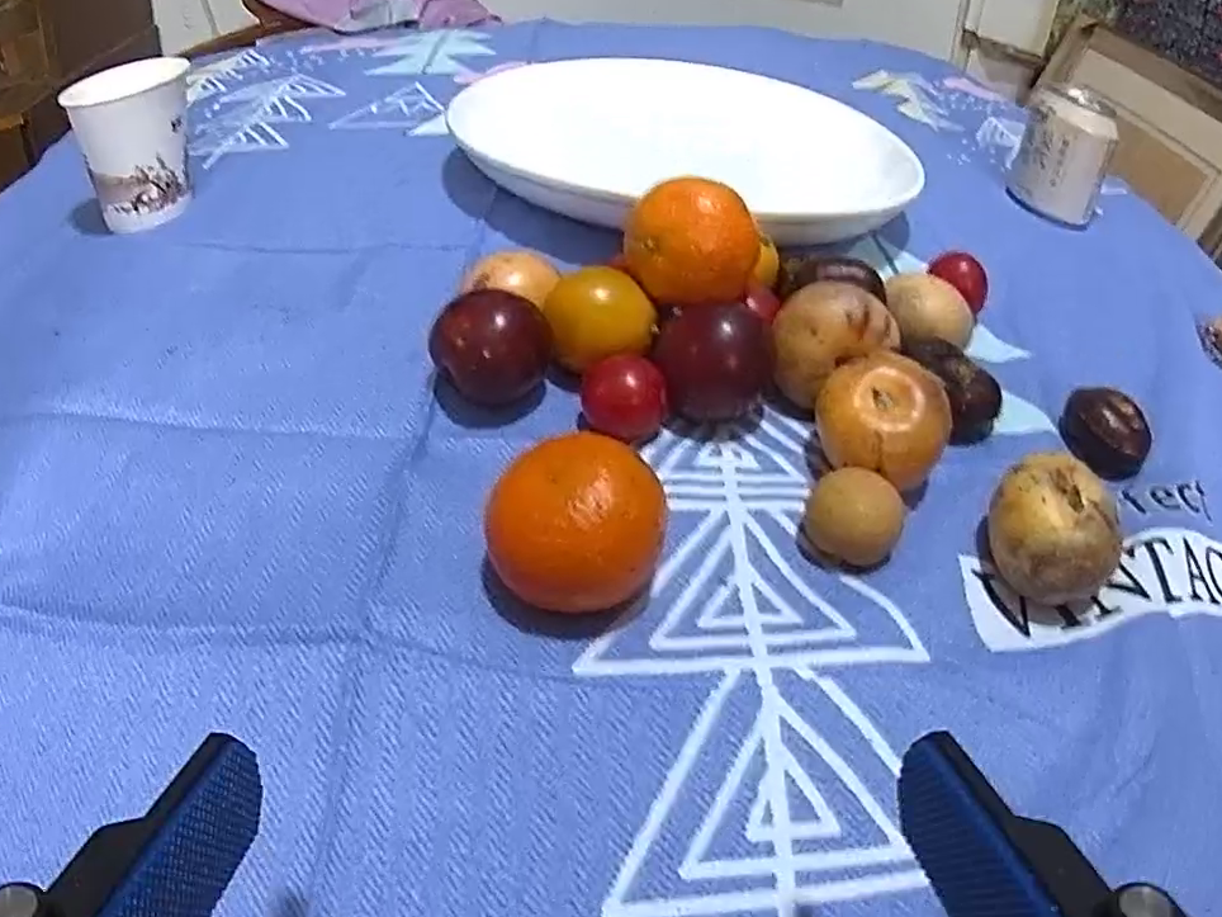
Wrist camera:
Operator: If a function returns true when its first argument is nearer the camera, does `check(the paper cup, the tangerine at (572, 516))` return true?
Robot: no
Operator: If this photo were printed on thin paper and held up to a light, would the paper cup look to the right or left of the tangerine at (572, 516) when seen from the back?
Robot: right
Operator: If I tell someone standing where the camera is to look left of the tangerine at (572, 516) to find the paper cup, is that correct advice?
Robot: yes
Operator: Judging sizes from this photo as if everything were the same distance away, would you overestimate or underestimate the size of the tangerine at (572, 516) relative to the paper cup?
Robot: overestimate
Operator: Would the tangerine at (572, 516) have a smaller row number than the paper cup in an image array where row 0 is the top?
Robot: no
